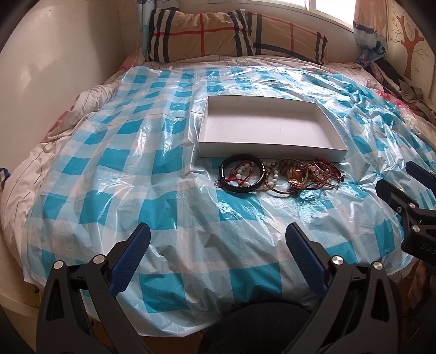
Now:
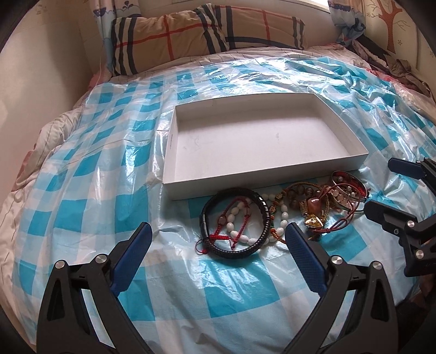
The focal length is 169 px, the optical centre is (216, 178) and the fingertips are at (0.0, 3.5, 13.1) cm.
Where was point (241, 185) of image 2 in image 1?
[249, 153]
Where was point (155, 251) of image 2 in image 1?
[186, 181]
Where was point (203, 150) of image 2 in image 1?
[226, 130]
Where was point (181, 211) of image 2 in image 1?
[206, 164]
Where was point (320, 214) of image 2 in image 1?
[300, 179]
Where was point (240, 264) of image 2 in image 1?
[242, 196]
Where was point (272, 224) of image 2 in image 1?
[266, 178]
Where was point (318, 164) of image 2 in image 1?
[305, 148]
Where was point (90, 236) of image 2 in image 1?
[130, 175]
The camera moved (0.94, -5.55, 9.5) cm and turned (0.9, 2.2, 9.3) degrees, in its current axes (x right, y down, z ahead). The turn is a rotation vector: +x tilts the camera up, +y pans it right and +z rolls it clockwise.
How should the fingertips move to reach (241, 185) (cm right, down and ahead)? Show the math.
In image 1: (249, 153)
Lens distortion: small
With the camera's turn undone = (249, 153) rotated by (-0.9, -2.2, -9.3) degrees = (238, 151)
Parallax in y = 151 - 185 = -34 px
Pixels from centre = 151 - 178 = -27 px
Depth = (focal length * move down - pixels from centre * move ahead) / parallax = (169 * (-5.55) - (-27) * 9.5) / (-34) = (-937.95 - (-256.5)) / (-34) = -681.45 / (-34) = 20.0 cm
Right of the camera = (x - centre x) * depth / focal length = (241 - 216) * 20.0 / 169 = 3.0 cm
Down from the camera = (y - centre y) * depth / focal length = (185 - 178) * 20.0 / 169 = 0.8 cm
Offset = (right, down, depth) - fingertips = (3.0, 0.8, 20.0) - (0.0, 3.5, 13.1) = (3.0, -2.7, 6.9) cm
Would closing now pinch that exact spot? no
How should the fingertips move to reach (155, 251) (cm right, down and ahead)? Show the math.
In image 1: (186, 181)
Lens distortion: too large to triangulate
Depth by eye ~ 15.2 cm
Right of the camera ~ -6.2 cm
Down from the camera ~ 7.4 cm
Offset = (right, down, depth) - fingertips = (-6.2, 7.4, 15.2) - (0.0, 3.5, 13.1) = (-6.2, 3.9, 2.1) cm
Would closing now pinch that exact spot? no
